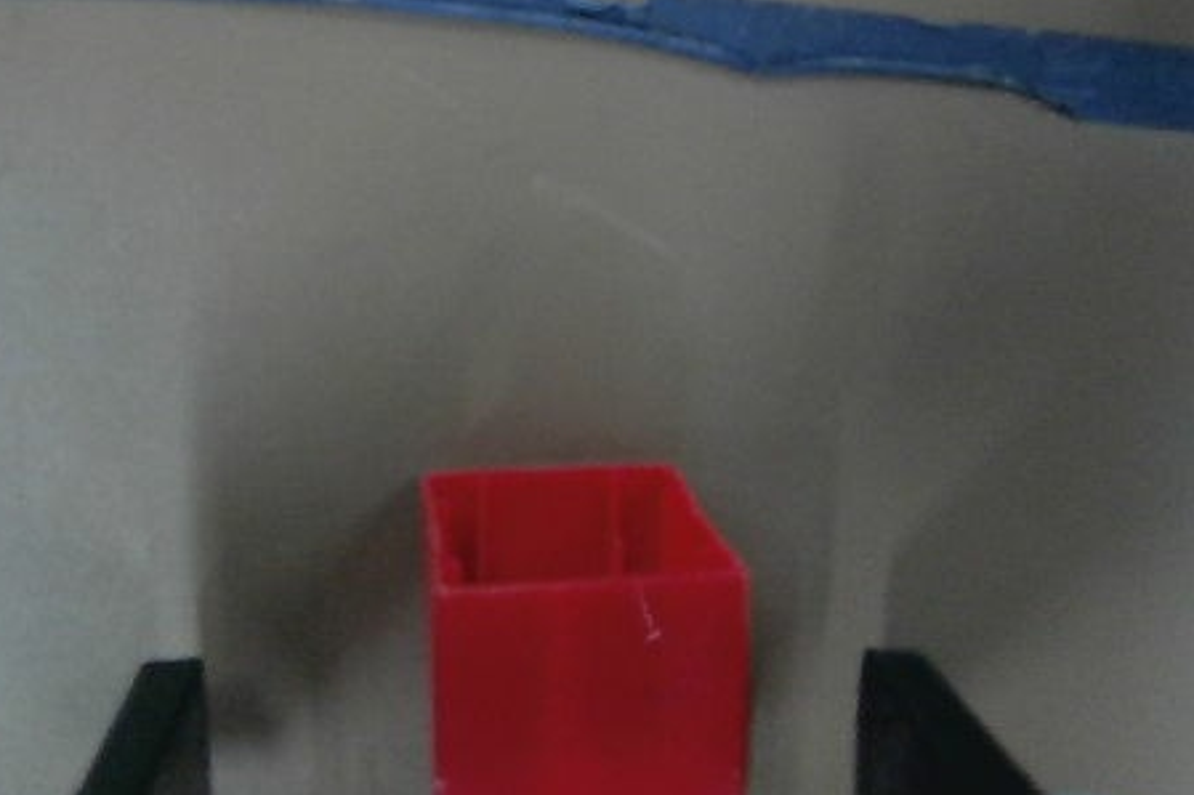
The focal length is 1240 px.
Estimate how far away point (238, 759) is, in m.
0.15
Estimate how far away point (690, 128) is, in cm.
14.4
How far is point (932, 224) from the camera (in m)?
0.15
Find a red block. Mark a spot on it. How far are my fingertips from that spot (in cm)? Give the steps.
Where the fingertips would meet: pixel (527, 697), depth ≈ 16.0 cm
Red block: pixel (586, 591), depth ≈ 11.9 cm
Forward = object depth − fingertip depth = 11.9 − 16.0 = -4.1 cm
Right of the fingertips ≈ 0.3 cm
Down from the fingertips ≈ -2.5 cm
Straight-line distance = √(forward² + right² + down²) = √((-4.1)² + 0.3² + (-2.5)²) = 4.8 cm
